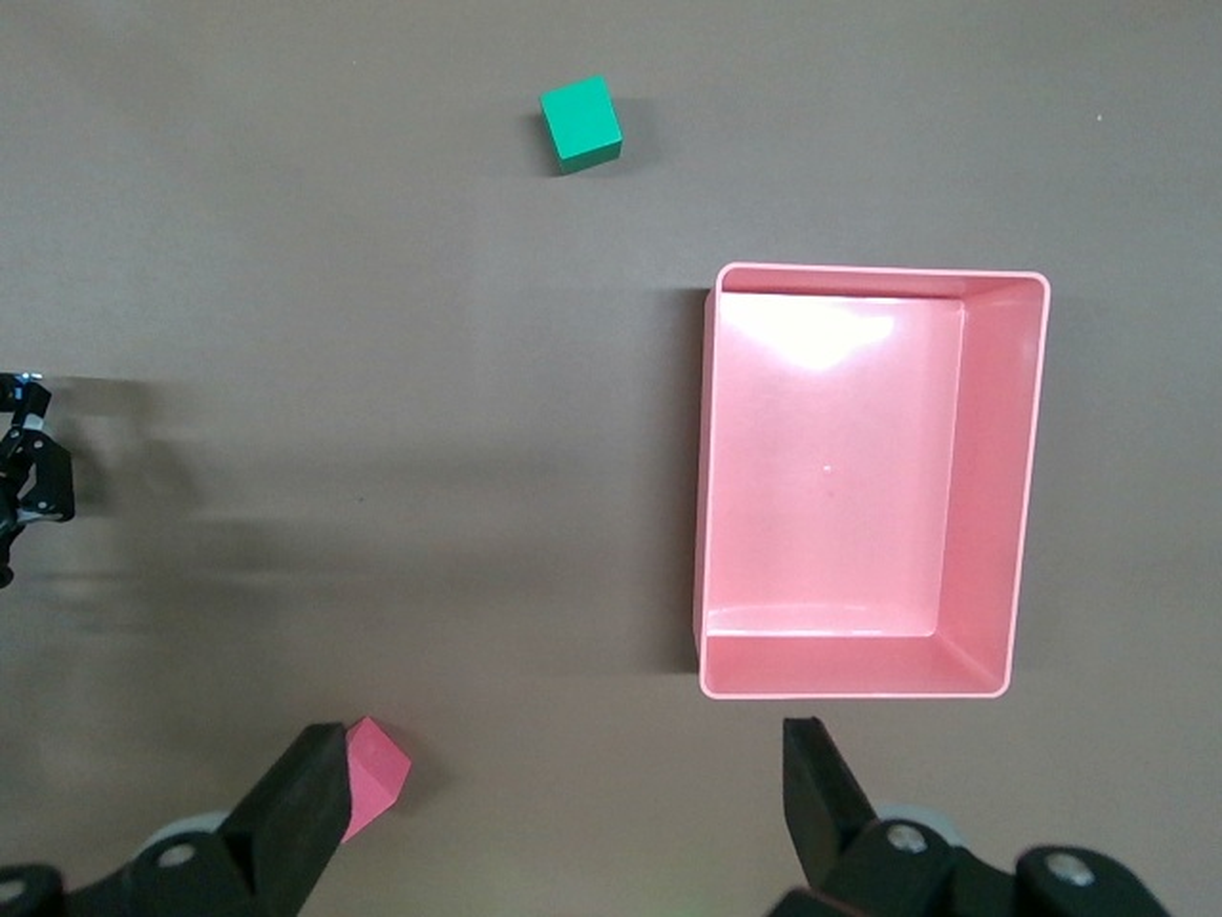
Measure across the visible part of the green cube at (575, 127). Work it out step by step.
Actual span ≈ 5.2 cm
Opposite edges: (549, 136), (616, 114)
Span in the image = √((616 - 549)² + (136 - 114)²) = 71 px
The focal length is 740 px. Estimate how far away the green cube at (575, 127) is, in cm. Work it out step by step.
Distance from the camera = focal length · actual span / span in the image = 740 · 5.2 / 71 = 54.2 cm
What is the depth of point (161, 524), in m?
0.622
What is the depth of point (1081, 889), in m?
0.091
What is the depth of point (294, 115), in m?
0.577
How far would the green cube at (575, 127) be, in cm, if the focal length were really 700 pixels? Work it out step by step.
Distance from the camera = focal length · actual span / span in the image = 700 · 5.2 / 71 = 51.3 cm
